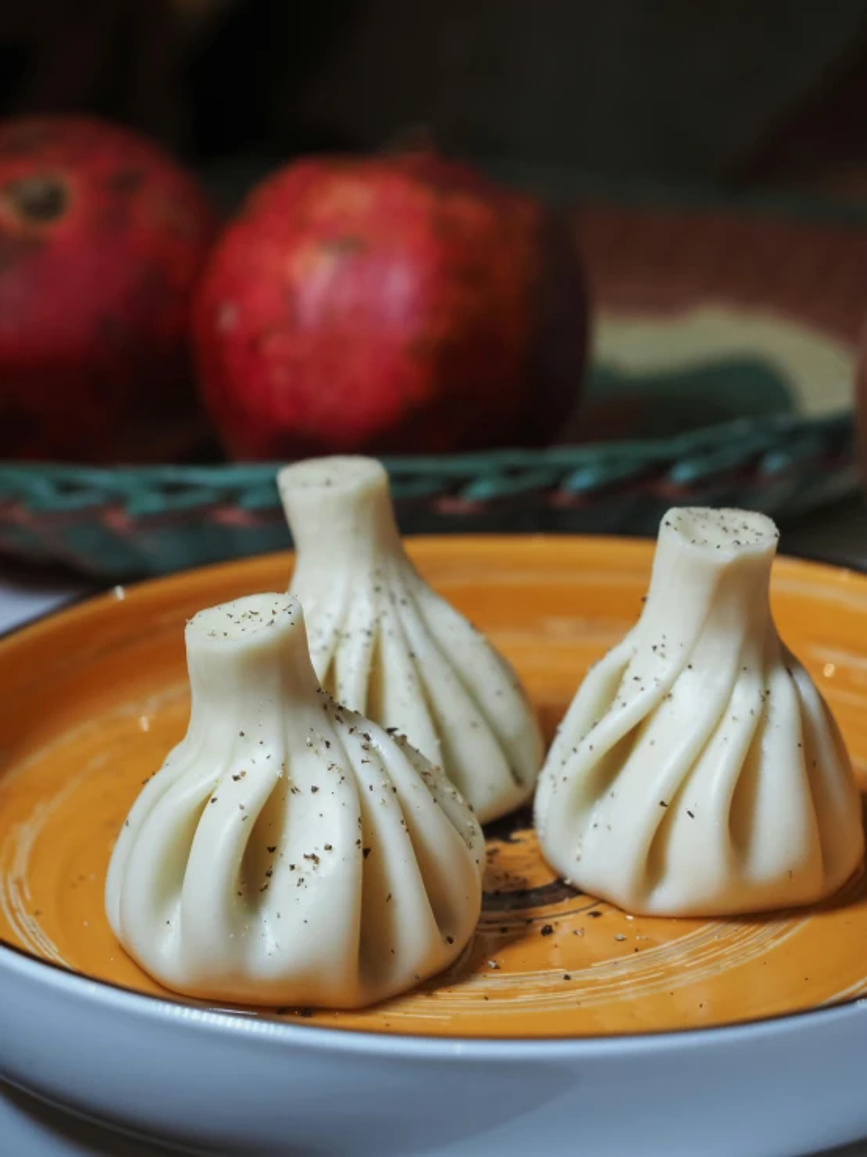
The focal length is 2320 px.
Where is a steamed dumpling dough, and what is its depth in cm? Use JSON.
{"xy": [290, 836], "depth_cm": 38.8}
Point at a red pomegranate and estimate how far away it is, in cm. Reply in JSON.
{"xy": [388, 312], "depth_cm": 55.0}
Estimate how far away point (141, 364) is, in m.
0.591
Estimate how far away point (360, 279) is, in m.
0.554
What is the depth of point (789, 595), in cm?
48.7
